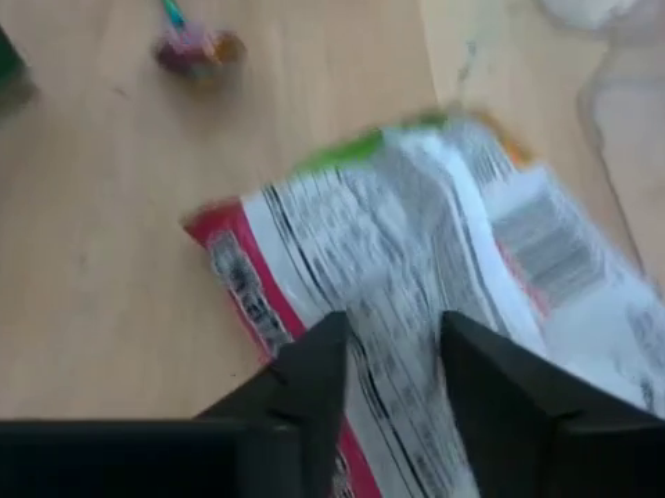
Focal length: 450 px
Operator: How much is the distance from pixel column 157, row 233 to pixel column 496, row 419?
(A) 2.3 inches (B) 4.8 inches (C) 10.0 inches
Robot: (B) 4.8 inches
Operator: What is the Euclidean distance between pixel column 287, row 376 and pixel column 431, row 349?
(A) 2.8 inches (B) 6.9 inches (C) 1.8 inches (D) 4.4 inches
Robot: (C) 1.8 inches
Operator: Which lies at the greater depth: pixel column 496, row 419 or pixel column 157, row 233?
(A) pixel column 496, row 419 (B) pixel column 157, row 233
Robot: (B) pixel column 157, row 233
Operator: Pixel column 287, row 376 is how far from the camera?
(A) 2.8 inches (B) 4.4 inches (C) 1.7 inches
Robot: (A) 2.8 inches
